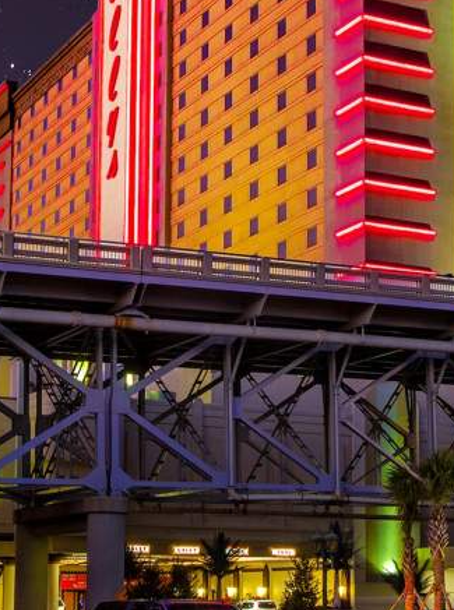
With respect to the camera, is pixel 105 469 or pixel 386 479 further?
pixel 386 479

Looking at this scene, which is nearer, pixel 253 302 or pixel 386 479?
pixel 253 302

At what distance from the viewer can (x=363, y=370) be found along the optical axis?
68.2m

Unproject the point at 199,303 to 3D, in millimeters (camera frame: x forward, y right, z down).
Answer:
(58809, -1044, -53)

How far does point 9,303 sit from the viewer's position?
57677 millimetres

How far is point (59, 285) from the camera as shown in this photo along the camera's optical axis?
184 ft

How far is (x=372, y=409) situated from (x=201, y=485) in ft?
30.5

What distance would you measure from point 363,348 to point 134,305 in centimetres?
1060

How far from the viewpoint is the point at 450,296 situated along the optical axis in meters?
63.1

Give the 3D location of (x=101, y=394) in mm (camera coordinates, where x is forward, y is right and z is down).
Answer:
(56830, -4525, 3214)

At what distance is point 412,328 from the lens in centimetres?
6381

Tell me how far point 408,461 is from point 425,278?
1024cm

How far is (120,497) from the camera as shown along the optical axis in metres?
56.4

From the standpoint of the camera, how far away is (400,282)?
209 feet

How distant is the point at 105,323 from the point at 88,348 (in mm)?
4462

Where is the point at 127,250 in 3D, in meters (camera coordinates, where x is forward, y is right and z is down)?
(56.84, -3.59, -1.97)

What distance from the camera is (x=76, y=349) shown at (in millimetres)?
66590

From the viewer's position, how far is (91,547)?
55824 mm

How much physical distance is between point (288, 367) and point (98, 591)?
10.9 m

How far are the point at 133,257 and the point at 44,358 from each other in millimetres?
5061

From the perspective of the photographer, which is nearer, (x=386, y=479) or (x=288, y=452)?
(x=288, y=452)
